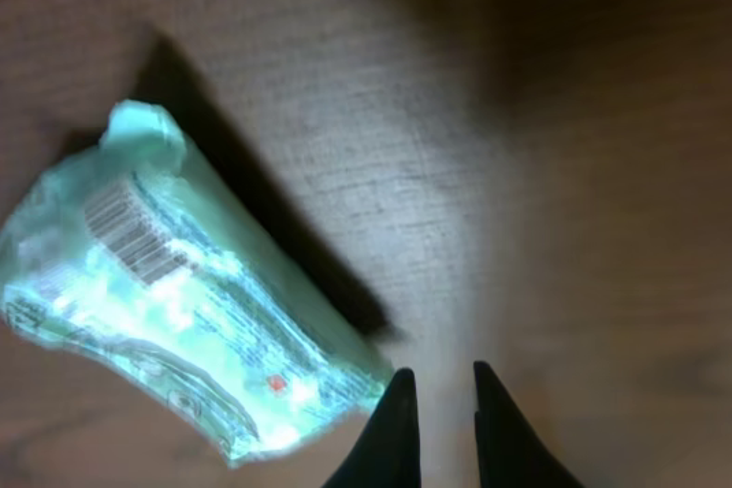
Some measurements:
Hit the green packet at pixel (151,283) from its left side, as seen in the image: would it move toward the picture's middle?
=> yes
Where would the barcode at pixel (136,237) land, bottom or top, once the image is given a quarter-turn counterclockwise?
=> bottom
